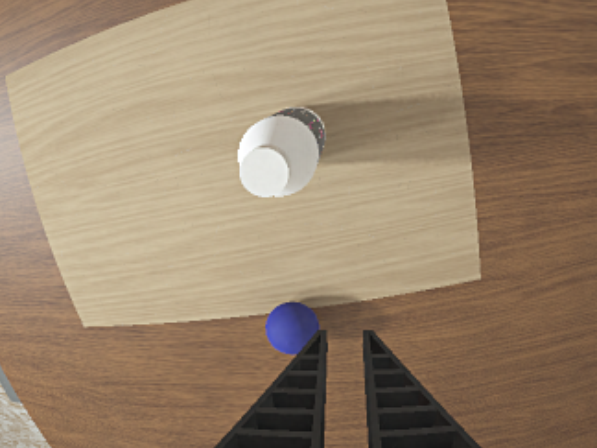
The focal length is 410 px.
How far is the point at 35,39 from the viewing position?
1.258 ft

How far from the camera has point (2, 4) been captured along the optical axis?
37.2 centimetres

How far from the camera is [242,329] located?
1.554 ft

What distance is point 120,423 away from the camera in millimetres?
576

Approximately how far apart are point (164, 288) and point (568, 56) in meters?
0.509

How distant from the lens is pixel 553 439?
1.639ft

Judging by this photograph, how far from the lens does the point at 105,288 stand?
481 mm

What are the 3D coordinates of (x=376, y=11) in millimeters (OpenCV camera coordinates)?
(69, -194, 338)

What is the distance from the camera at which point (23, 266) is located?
0.494 metres

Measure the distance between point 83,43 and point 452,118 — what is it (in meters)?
0.395

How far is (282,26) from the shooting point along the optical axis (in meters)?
0.353

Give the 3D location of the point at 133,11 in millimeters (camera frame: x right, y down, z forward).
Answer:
(-175, -212, 363)
